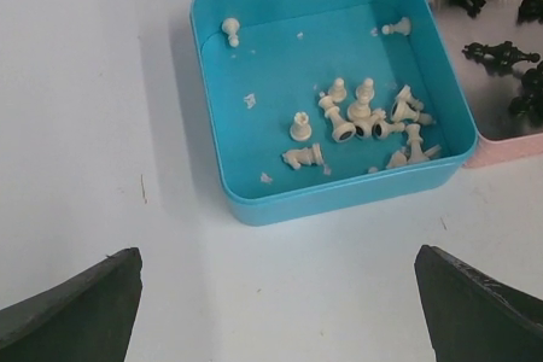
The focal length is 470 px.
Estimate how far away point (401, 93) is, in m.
0.388
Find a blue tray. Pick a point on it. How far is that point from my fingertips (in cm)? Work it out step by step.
Where the fingertips would meet: at (279, 255), depth ≈ 14.9 cm
Blue tray: at (311, 23), depth ≈ 42.5 cm
Forward = object depth - fingertip depth = 42.5 - 14.9 = 27.6 cm
Right of the fingertips ≈ 2.6 cm
Down from the fingertips ≈ -17.6 cm
Straight-line distance = sqrt(forward^2 + right^2 + down^2) = sqrt(27.6^2 + 2.6^2 + (-17.6)^2) = 32.8 cm
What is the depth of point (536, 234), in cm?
36.4
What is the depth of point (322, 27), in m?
0.424
